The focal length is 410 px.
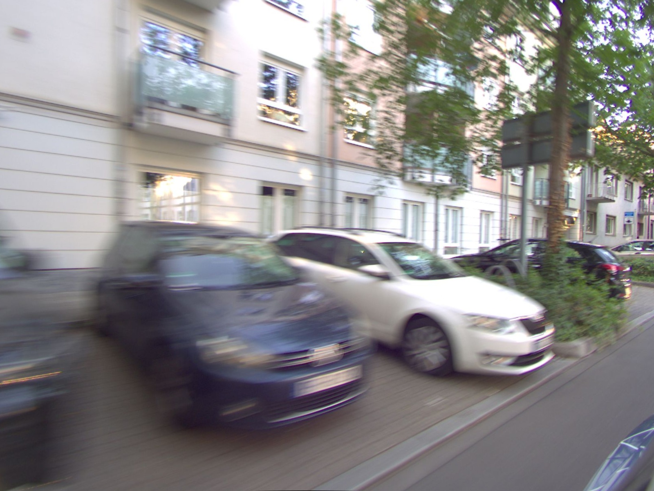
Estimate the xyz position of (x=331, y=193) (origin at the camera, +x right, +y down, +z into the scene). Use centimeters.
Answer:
(11, -141, 1152)

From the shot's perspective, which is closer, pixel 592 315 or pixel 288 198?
pixel 592 315

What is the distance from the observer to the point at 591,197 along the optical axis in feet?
92.9

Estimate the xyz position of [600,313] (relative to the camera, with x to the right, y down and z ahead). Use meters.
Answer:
(4.42, 1.05, 6.82)

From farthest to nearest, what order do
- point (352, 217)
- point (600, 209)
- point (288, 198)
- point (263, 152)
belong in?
point (600, 209) > point (352, 217) > point (288, 198) > point (263, 152)

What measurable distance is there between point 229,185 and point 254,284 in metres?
6.01

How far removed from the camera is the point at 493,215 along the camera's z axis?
61.7 feet

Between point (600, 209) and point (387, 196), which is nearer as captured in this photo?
point (387, 196)

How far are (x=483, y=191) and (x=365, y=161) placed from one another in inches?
299

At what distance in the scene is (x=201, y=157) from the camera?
8.79m

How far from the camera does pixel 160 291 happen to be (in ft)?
11.0

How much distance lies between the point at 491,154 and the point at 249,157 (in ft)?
20.1

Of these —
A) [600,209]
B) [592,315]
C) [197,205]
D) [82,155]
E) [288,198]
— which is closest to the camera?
[592,315]

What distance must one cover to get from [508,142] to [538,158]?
187 cm

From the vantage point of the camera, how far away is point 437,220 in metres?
15.3

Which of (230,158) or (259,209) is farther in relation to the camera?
(259,209)

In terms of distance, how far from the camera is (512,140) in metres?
10.6

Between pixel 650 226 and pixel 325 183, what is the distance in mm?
43739

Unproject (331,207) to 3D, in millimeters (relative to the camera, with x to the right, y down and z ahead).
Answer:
(113, -1042, 11539)

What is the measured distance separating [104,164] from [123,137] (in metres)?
0.62

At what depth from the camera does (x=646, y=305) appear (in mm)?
9844

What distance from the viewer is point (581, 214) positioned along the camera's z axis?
88.3ft

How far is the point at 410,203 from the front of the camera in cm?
1446
